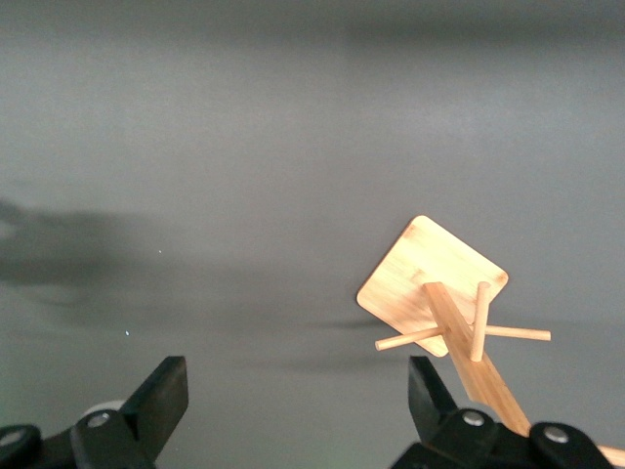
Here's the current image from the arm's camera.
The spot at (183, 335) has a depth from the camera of 612 mm.
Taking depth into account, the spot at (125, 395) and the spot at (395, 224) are 538 mm apart.
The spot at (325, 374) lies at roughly 598 mm from the camera.
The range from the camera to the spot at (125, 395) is 644 mm.
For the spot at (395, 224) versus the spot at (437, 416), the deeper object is the spot at (395, 224).
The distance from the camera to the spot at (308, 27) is 509 mm.
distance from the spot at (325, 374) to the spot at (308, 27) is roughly 510 mm
